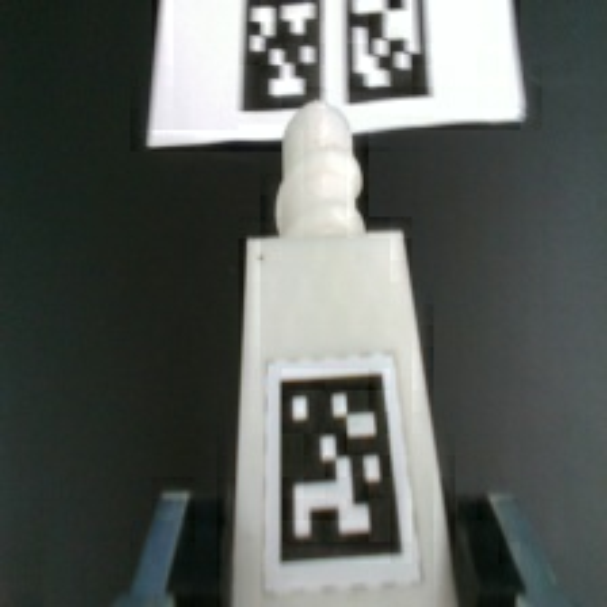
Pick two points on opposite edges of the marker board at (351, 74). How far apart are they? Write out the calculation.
True span ≈ 21.5 cm
Endpoints: (153, 74), (521, 74)
Apparent span = 521 − 153 = 368 px
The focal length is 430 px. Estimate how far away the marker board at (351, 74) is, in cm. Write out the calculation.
Depth = focal length × true span ÷ apparent span = 430 × 21.5 ÷ 368 = 25.1 cm
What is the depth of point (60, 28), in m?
0.268
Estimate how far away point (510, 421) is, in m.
0.206
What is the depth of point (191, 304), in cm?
22.6
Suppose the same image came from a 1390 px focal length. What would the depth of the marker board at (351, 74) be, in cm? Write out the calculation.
Depth = focal length × true span ÷ apparent span = 1390 × 21.5 ÷ 368 = 81.2 cm
